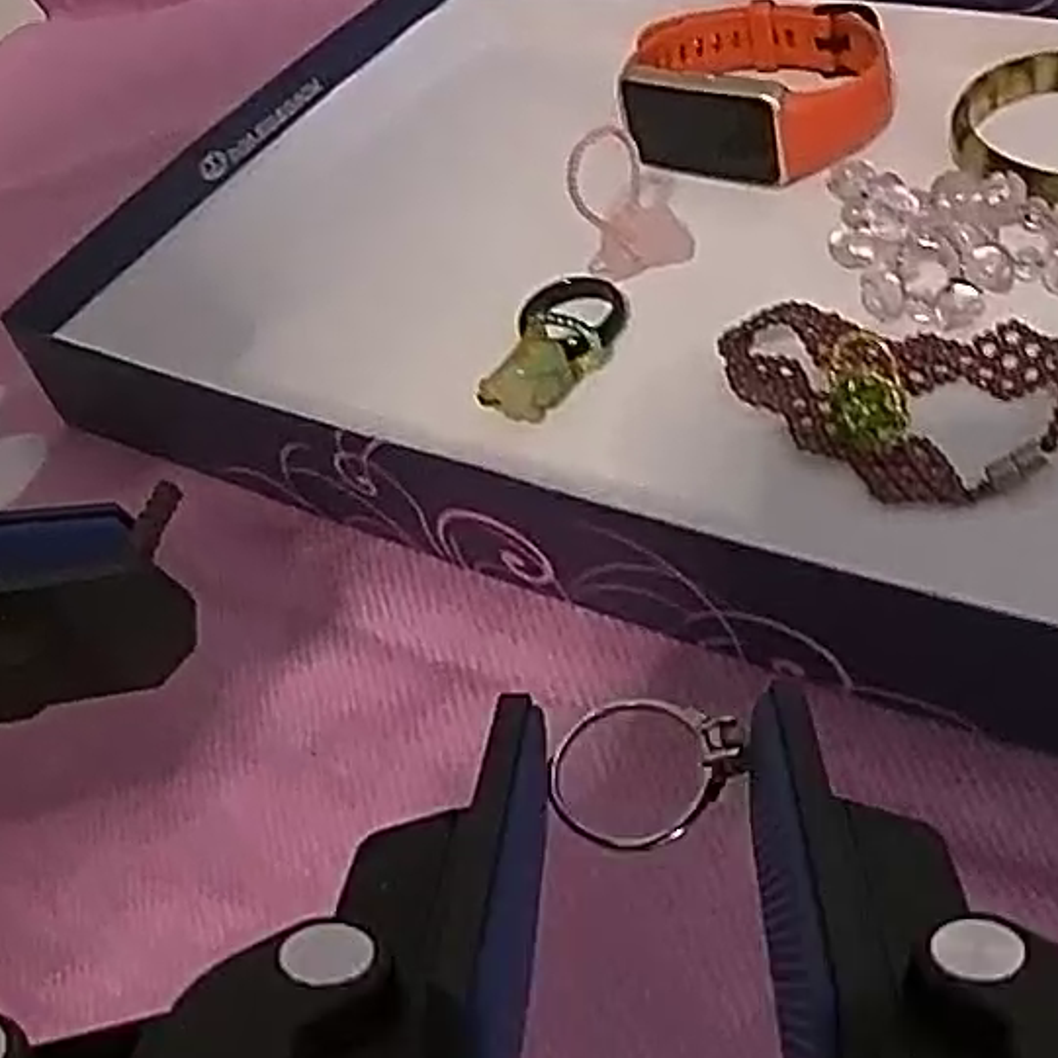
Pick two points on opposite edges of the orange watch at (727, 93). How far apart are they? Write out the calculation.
Actual size: about 6.3 cm
Edges: (620, 93), (892, 93)
Size in pixels = 892 - 620 = 272 px
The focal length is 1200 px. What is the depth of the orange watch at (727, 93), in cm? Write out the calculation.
Depth = focal length * actual size / size in pixels = 1200 * 6.3 / 272 = 27.8 cm
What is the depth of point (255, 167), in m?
0.301
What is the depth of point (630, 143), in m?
0.289
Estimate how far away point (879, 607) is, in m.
0.150
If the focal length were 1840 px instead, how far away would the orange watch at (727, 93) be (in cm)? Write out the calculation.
Depth = focal length * actual size / size in pixels = 1840 * 6.3 / 272 = 42.6 cm
